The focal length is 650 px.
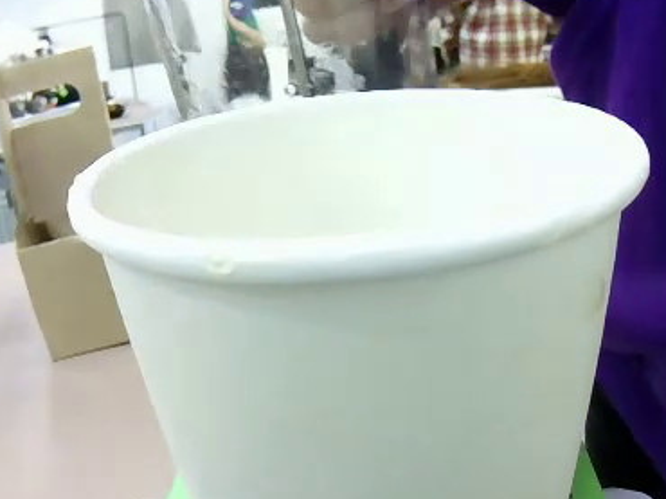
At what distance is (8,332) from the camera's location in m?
0.523

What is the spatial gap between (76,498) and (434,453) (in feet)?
0.988

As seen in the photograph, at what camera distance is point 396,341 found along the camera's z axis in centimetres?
6.3

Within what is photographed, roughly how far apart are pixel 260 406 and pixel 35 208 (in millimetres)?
517

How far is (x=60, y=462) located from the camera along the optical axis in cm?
34.1

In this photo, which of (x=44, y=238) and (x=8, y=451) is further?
(x=44, y=238)

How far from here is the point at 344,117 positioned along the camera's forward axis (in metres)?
0.129

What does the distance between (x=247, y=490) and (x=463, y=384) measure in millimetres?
33

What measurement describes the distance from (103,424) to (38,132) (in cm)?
25.8

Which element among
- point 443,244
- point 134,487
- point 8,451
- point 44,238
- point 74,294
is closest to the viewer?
point 443,244

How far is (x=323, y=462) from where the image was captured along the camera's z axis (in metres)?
0.073

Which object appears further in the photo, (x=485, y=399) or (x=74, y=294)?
(x=74, y=294)

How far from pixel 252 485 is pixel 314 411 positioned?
0.058ft

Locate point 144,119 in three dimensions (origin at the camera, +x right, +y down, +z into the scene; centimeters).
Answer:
(-58.5, -40.6, 196.0)

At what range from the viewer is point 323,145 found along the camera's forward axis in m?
0.130

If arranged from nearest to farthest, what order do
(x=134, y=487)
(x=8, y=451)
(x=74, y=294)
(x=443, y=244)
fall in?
(x=443, y=244) → (x=134, y=487) → (x=8, y=451) → (x=74, y=294)

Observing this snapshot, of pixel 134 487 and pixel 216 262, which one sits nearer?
pixel 216 262

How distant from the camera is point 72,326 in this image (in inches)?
18.23

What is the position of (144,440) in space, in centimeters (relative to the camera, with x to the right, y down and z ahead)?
(-11.0, 11.0, 35.9)

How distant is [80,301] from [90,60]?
0.637 ft

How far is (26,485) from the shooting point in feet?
1.057

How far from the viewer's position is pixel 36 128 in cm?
49.6

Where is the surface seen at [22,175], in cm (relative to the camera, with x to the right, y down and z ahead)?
(-26.0, -6.4, 50.6)
